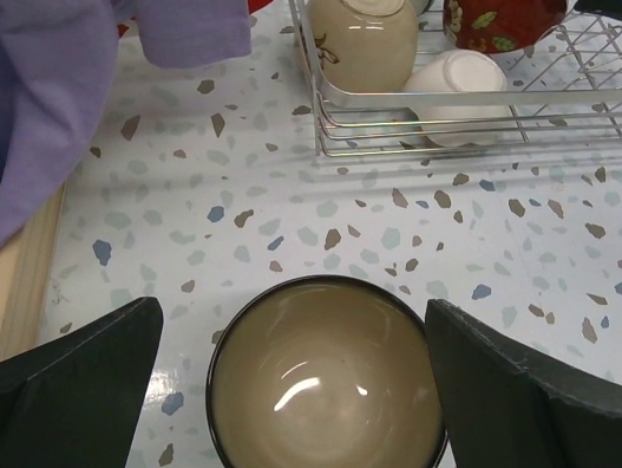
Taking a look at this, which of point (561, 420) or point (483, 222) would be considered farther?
point (483, 222)

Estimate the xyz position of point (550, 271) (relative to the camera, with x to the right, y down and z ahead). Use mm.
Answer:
(206, 32, 391)

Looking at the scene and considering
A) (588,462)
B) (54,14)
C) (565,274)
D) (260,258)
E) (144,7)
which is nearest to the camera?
(588,462)

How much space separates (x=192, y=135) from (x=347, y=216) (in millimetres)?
152

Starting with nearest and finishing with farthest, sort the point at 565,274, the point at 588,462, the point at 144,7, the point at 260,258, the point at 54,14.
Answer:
the point at 588,462 → the point at 54,14 → the point at 144,7 → the point at 260,258 → the point at 565,274

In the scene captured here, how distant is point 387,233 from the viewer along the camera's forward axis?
0.39m

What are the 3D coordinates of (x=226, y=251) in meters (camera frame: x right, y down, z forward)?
(-0.066, 0.013, 0.358)

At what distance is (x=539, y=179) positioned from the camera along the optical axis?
17.13 inches

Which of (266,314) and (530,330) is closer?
(266,314)

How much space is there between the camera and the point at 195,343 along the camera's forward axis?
324 mm

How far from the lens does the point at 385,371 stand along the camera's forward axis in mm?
270

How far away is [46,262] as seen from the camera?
324 mm

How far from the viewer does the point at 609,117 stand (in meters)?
0.49

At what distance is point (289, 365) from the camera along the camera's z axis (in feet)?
0.91

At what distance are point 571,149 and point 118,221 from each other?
43.2 cm

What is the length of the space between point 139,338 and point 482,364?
0.297ft

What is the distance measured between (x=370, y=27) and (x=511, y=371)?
0.34 metres

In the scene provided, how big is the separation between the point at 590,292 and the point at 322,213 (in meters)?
0.24

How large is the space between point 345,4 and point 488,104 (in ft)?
0.47

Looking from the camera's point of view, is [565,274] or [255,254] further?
[565,274]

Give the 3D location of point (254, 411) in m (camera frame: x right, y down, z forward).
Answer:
(-0.031, 0.098, 0.253)

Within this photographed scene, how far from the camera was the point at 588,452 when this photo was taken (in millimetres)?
62

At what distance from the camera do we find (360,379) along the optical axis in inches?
11.08
